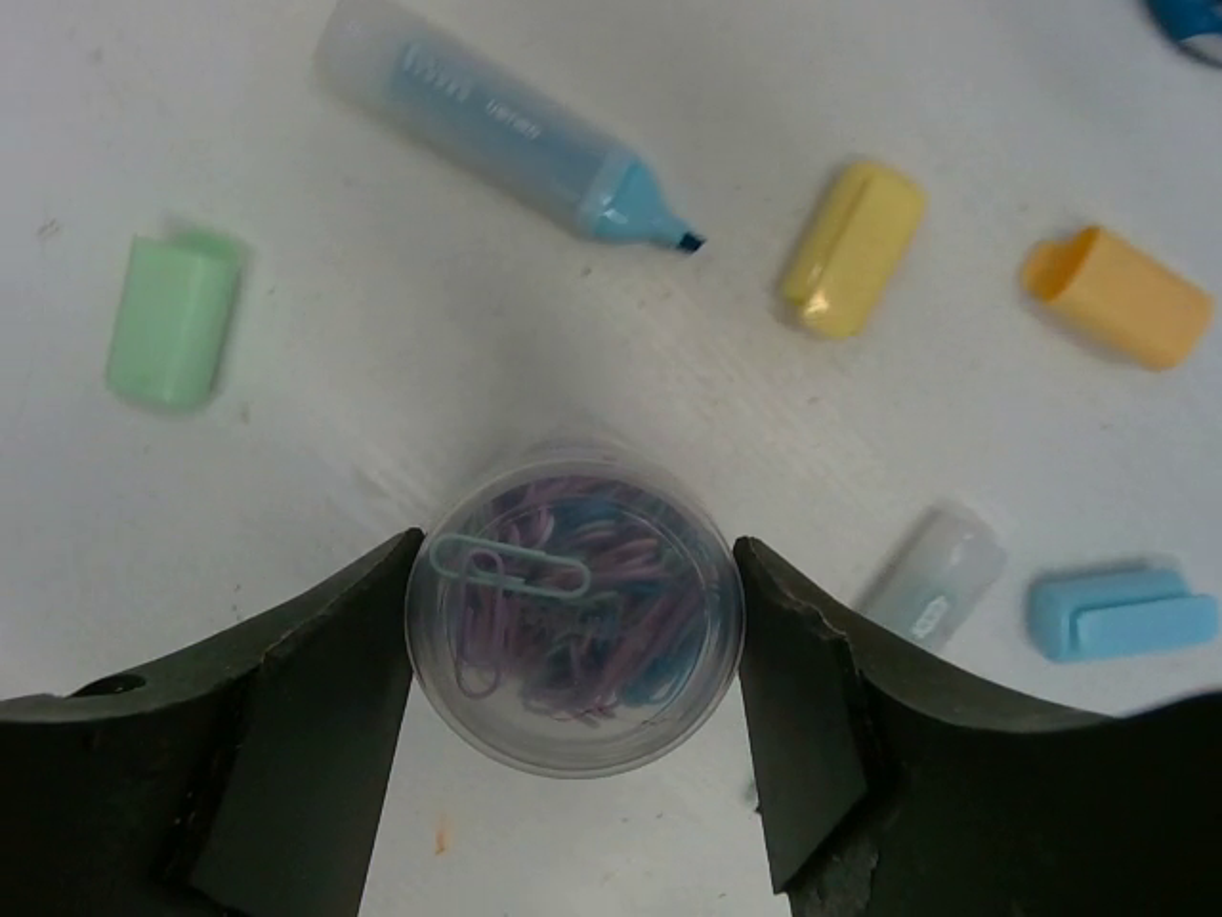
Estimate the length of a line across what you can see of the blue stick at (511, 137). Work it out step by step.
Physical size ~ 2.5 cm
Edge pixels: (487, 181), (539, 91)
Size in the image = sqrt((539 - 487)**2 + (181 - 91)**2) = 104 px
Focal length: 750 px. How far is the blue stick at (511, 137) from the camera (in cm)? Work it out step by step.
Depth = focal length * physical size / size in the image = 750 * 2.5 / 104 = 18.0 cm
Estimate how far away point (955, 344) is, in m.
0.207
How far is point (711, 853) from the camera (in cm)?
23.0
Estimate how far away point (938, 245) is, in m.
0.202
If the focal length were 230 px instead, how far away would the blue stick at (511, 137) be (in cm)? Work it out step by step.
Depth = focal length * physical size / size in the image = 230 * 2.5 / 104 = 5.5 cm
